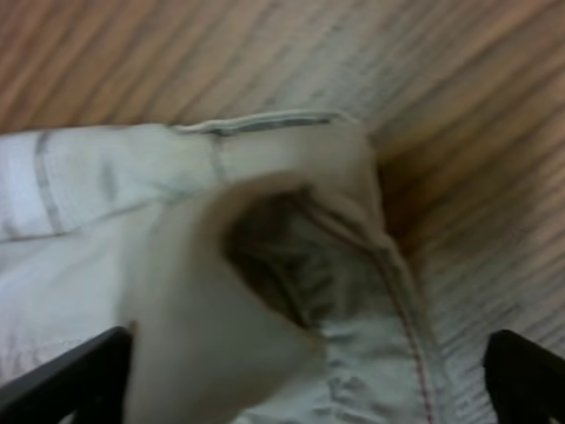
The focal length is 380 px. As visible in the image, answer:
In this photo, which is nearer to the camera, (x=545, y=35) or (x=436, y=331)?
(x=545, y=35)

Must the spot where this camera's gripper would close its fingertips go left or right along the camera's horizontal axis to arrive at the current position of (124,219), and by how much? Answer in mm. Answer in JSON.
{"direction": "left", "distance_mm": 62}

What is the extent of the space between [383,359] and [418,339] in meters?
0.014

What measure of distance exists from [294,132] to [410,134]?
3.7 cm

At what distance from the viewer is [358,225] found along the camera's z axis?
119 mm

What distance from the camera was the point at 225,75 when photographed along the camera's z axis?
0.128m

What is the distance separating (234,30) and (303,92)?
0.030 metres

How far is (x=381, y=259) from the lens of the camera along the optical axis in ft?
0.399

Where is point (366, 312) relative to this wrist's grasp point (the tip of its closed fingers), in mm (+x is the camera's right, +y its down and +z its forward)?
(21, -1, 30)

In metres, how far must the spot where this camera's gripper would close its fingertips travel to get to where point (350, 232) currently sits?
0.040

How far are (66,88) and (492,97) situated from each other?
144 mm

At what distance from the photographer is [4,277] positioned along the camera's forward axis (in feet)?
0.503

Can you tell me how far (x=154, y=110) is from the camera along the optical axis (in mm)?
135

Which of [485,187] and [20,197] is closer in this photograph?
[485,187]

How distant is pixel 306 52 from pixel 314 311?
0.084 metres

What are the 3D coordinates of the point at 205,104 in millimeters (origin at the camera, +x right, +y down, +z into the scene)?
(-26, -36, 131)

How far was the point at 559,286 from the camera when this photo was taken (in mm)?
117

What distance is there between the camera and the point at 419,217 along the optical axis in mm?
123

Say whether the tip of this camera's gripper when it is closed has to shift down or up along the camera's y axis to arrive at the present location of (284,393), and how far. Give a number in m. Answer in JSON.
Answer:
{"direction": "down", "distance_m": 0.027}

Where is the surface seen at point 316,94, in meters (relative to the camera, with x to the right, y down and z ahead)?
(0.011, -0.038, 0.123)

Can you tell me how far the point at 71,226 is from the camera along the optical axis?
0.474ft

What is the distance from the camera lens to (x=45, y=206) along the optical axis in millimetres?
143

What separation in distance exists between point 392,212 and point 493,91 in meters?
0.048

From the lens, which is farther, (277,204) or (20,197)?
(20,197)

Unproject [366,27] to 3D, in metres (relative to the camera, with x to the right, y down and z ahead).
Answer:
(0.026, -0.057, 0.116)
